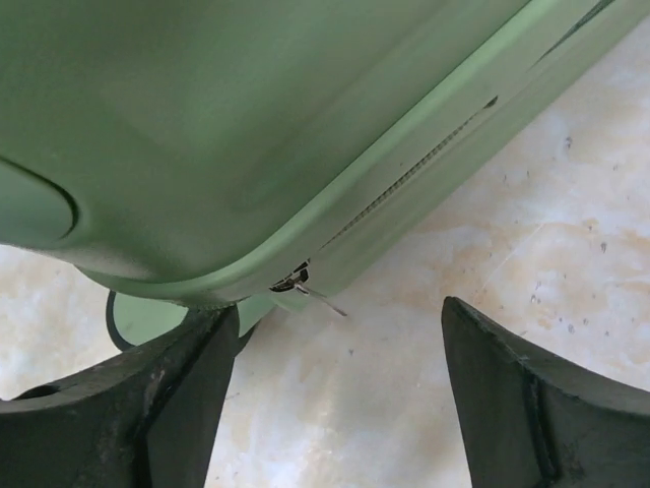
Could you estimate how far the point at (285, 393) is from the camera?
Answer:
22.5 cm.
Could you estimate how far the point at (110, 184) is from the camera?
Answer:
6.7 cm.
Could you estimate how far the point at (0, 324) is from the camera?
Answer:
28.4 cm.
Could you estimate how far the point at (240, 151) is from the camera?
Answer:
7.6 cm.
